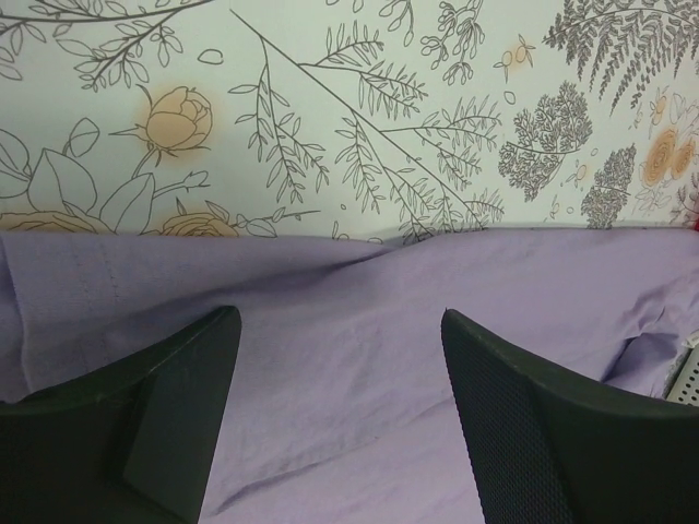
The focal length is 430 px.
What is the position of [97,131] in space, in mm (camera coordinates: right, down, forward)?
(-63, -35, 110)

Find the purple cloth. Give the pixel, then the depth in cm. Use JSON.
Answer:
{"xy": [350, 359], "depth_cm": 18.9}

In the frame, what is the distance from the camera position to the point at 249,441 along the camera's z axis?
0.177 m

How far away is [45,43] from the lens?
0.098m

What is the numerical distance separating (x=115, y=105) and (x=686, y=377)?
0.705 meters

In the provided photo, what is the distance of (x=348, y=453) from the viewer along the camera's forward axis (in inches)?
8.72

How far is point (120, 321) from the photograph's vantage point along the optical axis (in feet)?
0.431

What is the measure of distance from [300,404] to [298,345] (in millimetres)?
30

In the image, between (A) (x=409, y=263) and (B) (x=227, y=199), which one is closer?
(B) (x=227, y=199)

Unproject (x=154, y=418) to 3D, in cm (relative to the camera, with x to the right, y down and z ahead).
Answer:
(-3.7, 3.0, 8.5)

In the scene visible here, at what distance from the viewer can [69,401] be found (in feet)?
0.223

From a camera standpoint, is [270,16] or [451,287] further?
[451,287]

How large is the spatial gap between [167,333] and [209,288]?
2.0 cm

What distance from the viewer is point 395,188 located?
173 millimetres

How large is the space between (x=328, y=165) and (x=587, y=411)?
0.375 ft

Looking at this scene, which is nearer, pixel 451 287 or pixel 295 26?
pixel 295 26

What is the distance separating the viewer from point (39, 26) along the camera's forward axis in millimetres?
96

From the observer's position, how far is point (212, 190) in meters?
0.132
